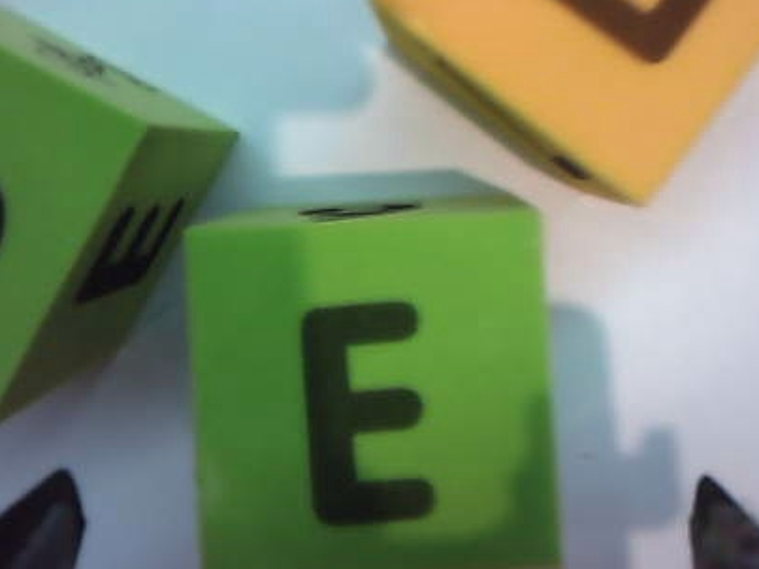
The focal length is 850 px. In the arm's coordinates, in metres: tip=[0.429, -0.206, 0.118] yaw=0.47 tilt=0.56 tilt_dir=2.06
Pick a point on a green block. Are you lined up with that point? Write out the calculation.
Green block: pixel (370, 340)
Where the gripper would land: (400, 441)
Gap right in the picture ≈ -0.004 m
Gap up in the picture ≈ 0.013 m
Picture right, in the arm's axes = (cos(yaw), sin(yaw)) = (cos(0.47), sin(0.47)) = (0.892, 0.453)
Picture up, in the arm's axes = (-sin(yaw), cos(yaw)) = (-0.453, 0.892)
Move = gap right * picture right + gap up * picture up = -0.004 * (0.892, 0.453) + 0.013 * (-0.453, 0.892) = (-0.009, 0.010) m
New position = tip + move = (0.429, -0.206) + (-0.009, 0.010) = (0.420, -0.196) m
Distance to move = sqrt((-0.009)^2 + 0.010^2) = 0.013 m
Lined up (within 0.02 m)? 0.013 < 0.02, so yes
